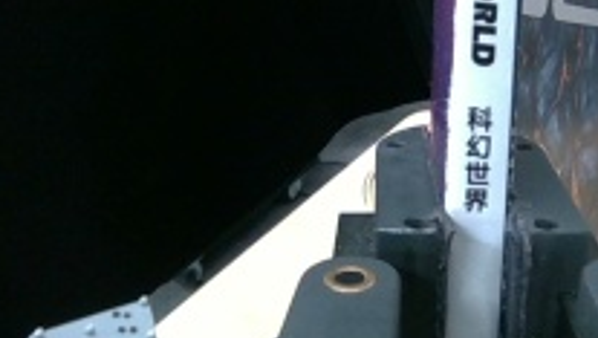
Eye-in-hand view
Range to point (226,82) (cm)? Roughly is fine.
166
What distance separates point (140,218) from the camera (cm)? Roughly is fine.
158
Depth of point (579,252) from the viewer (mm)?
75
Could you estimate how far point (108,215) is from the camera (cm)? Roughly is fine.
153
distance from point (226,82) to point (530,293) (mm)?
1619
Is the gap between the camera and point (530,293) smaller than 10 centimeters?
Yes.
